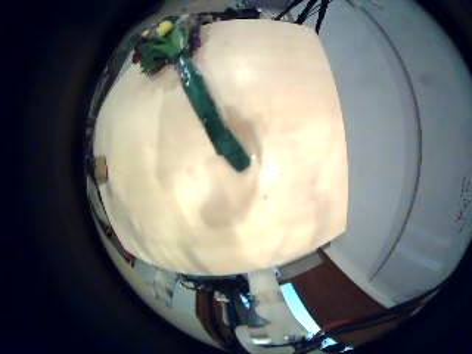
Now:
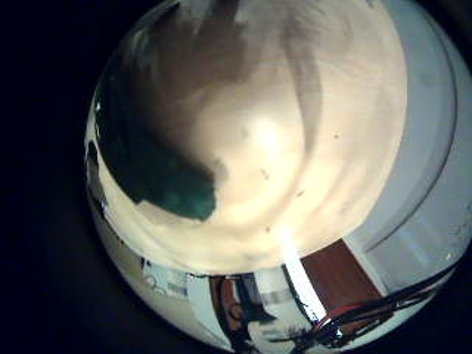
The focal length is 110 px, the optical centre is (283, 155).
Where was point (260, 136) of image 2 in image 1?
[266, 150]
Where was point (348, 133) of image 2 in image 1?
[295, 151]
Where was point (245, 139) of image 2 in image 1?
[262, 150]
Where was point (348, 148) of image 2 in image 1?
[296, 157]
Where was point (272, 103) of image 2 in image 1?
[269, 142]
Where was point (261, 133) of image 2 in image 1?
[266, 149]
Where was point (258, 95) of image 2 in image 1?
[266, 140]
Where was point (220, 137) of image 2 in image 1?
[255, 149]
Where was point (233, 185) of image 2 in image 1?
[256, 164]
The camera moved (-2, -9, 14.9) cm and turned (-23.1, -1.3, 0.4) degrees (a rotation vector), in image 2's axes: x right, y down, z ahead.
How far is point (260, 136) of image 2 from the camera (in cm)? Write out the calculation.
Same point in image 1: (266, 150)
Lens distortion: small
With the camera's turn undone = (266, 150) rotated by (23.1, 1.3, -0.4) degrees = (267, 102)
Disparity in y = 102 − 136 = -34 px
Pixels from centre = 102 − 155 = -53 px
Depth = (focal length × move down − pixels from centre × move ahead) ÷ disparity = (110 × (-9) − (-53) × 14.9) ÷ (-34) = (-990 − (-789.7)) ÷ (-34) = -200.3 ÷ (-34) = 5.9 cm
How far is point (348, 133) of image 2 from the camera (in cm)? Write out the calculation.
Same point in image 1: (295, 151)
Lens distortion: too large to triangulate
Depth ≈ 7.8 cm
